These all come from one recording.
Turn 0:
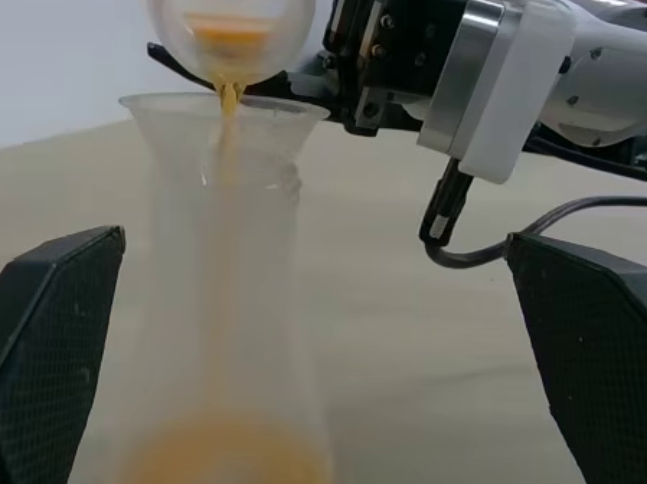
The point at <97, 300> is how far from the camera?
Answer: 8.6 centimeters
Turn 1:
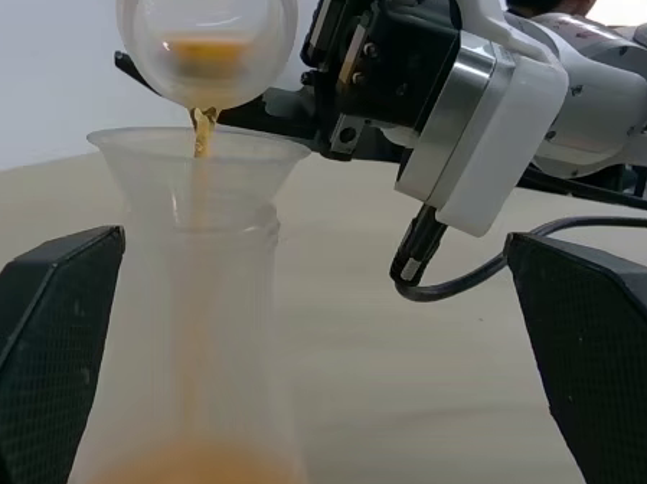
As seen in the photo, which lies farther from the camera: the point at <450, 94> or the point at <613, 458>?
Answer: the point at <450, 94>
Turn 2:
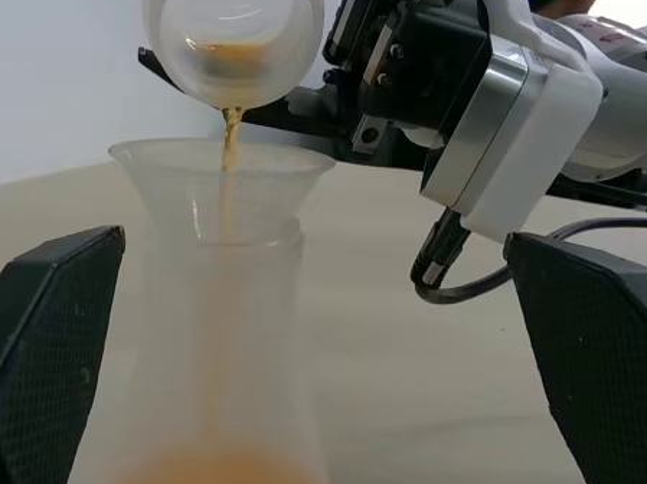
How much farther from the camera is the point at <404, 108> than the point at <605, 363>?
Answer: 9.0 centimeters
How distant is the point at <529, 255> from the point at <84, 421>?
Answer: 7.5 centimeters
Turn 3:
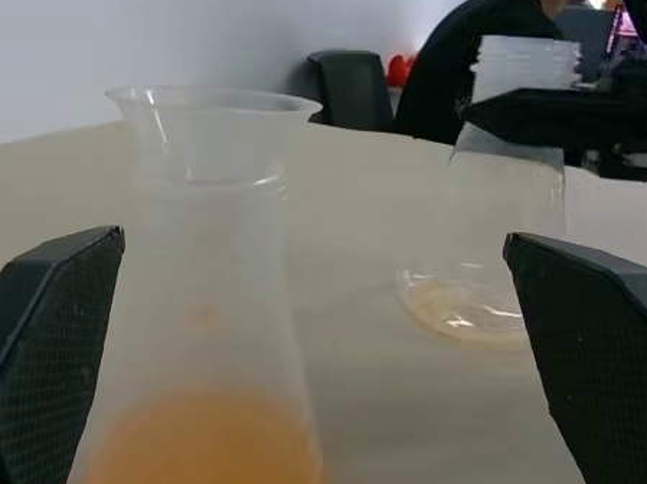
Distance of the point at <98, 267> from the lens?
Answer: 8.6 centimeters
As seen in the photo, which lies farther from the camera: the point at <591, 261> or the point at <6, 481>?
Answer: the point at <591, 261>
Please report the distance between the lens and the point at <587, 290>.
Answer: 8.1 centimeters
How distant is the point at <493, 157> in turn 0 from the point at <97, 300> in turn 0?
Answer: 13.4 centimeters
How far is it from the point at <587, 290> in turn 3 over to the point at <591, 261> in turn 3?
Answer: 0.5 centimeters
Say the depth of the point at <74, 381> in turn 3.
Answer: 7.6 centimeters
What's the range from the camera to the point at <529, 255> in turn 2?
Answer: 9.9 centimeters
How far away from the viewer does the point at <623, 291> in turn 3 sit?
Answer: 7.5 centimeters
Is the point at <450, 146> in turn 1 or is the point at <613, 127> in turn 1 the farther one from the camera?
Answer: the point at <613, 127> in turn 1
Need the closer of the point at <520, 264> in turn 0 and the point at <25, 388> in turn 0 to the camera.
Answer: the point at <25, 388> in turn 0
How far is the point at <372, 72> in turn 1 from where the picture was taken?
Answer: 16.9 centimeters
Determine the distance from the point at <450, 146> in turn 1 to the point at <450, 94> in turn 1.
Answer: 1.5 centimeters
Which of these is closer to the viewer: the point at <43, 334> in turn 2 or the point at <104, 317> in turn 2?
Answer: the point at <43, 334> in turn 2
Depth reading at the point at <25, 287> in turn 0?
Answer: 6.7 centimeters
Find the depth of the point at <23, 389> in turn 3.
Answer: 6.1 centimeters
